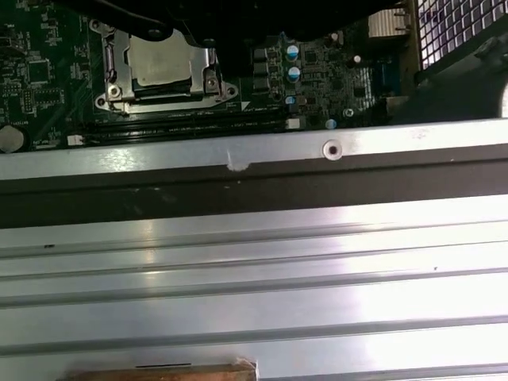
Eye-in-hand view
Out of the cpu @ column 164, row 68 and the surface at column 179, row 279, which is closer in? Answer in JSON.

{"estimate": "cpu @ column 164, row 68"}

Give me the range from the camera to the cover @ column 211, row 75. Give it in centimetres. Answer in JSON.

{"estimate_cm": 21.9}

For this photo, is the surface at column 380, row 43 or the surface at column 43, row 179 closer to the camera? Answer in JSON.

{"estimate": "surface at column 43, row 179"}

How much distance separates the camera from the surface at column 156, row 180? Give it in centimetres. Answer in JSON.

{"estimate_cm": 7.6}

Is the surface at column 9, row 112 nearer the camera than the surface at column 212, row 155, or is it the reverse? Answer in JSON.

{"estimate": "surface at column 212, row 155"}

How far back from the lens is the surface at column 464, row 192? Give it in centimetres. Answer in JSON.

{"estimate_cm": 7.5}

